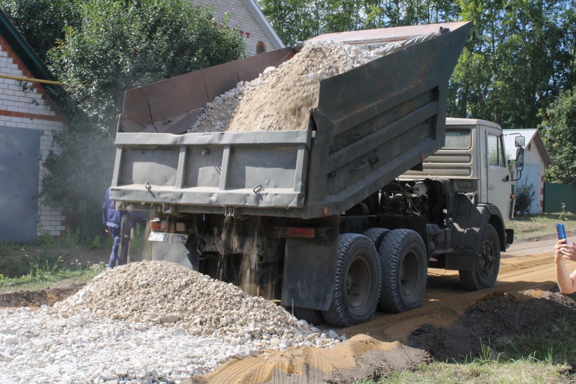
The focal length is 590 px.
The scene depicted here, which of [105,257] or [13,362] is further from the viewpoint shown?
[105,257]

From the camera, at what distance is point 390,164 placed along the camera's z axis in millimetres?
7137

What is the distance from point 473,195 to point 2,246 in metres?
8.55

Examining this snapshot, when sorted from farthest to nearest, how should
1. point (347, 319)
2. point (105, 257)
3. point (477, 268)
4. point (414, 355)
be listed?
point (105, 257) → point (477, 268) → point (347, 319) → point (414, 355)

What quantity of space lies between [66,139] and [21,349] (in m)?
8.07

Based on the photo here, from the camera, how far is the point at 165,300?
600 cm

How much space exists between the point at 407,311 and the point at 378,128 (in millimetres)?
2327

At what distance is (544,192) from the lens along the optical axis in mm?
34531

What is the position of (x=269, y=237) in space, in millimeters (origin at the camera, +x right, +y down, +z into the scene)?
(-204, 492, 6484)

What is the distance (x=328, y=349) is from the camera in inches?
216

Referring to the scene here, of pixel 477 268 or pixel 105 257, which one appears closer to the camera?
pixel 477 268

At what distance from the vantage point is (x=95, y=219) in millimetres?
12695

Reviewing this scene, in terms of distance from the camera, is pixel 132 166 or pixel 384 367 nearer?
pixel 384 367

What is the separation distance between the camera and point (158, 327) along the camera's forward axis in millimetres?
5668

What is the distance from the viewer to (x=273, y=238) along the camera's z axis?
6488 millimetres

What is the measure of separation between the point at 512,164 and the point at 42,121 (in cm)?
966

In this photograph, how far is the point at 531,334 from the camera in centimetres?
636

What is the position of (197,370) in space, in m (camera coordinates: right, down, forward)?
(-0.69, 1.36, 4.54)

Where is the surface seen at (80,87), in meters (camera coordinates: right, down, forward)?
(-4.12, -2.09, 11.80)

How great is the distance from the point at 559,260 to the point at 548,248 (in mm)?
12691

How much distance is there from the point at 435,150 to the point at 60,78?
27.0 feet

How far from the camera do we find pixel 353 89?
20.4 ft

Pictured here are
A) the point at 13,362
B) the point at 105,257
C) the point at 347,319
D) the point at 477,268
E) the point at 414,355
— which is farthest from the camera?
the point at 105,257
